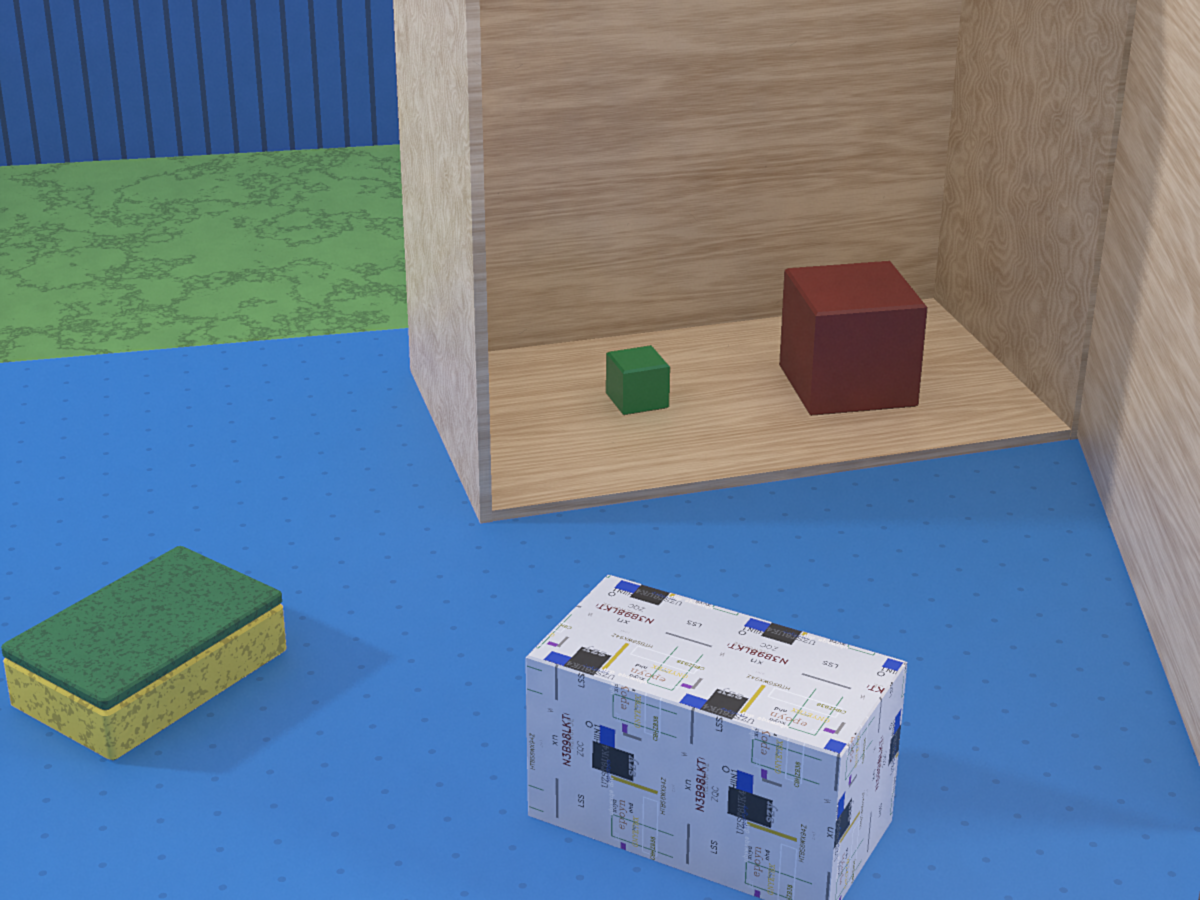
the sponge located at (144, 650) camera range (cm): 80.9
the box located at (713, 741) camera range (cm): 70.3
the block located at (637, 380) camera range (cm): 103.8
pixel (402, 301) camera range (cm): 318.5
pixel (791, 184) camera range (cm): 111.9
pixel (252, 441) camera range (cm): 103.2
pixel (1098, 424) distance to camera (cm): 98.7
camera-to-pixel (1146, 521) distance (cm): 88.6
